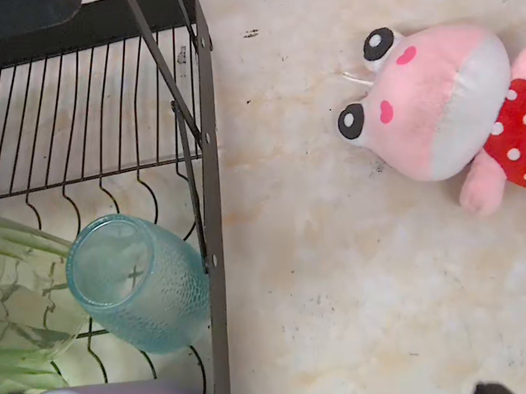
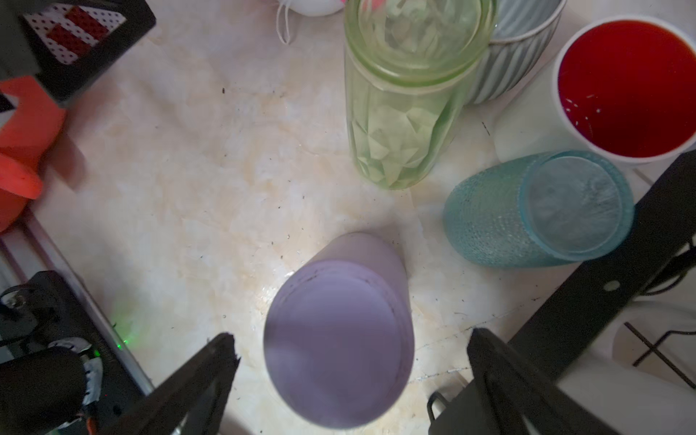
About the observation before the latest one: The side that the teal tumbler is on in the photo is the left.
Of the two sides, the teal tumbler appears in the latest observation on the right.
